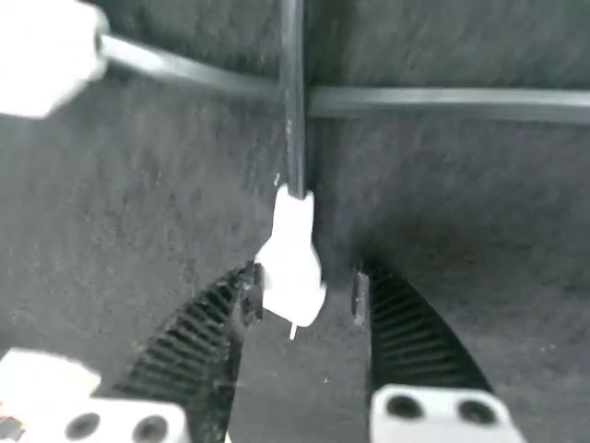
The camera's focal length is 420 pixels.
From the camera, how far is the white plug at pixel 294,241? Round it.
11 centimetres, roughly.
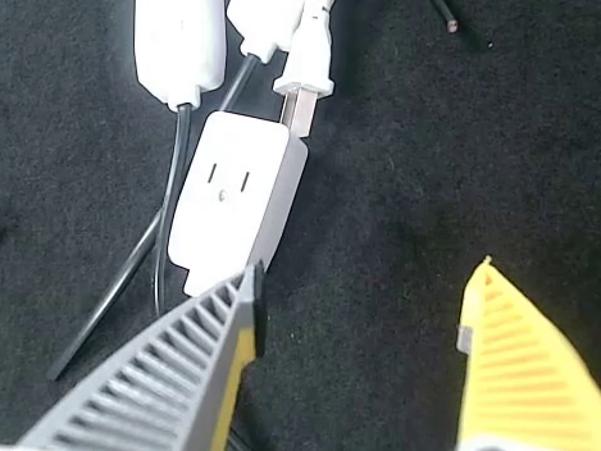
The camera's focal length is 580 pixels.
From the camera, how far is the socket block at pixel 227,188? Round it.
17 centimetres, roughly.
